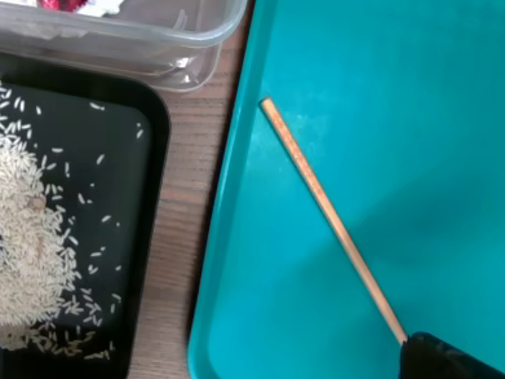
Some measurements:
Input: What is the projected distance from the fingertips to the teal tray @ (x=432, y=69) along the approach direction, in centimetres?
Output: 23.0 cm
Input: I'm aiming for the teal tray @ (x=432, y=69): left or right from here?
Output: Right
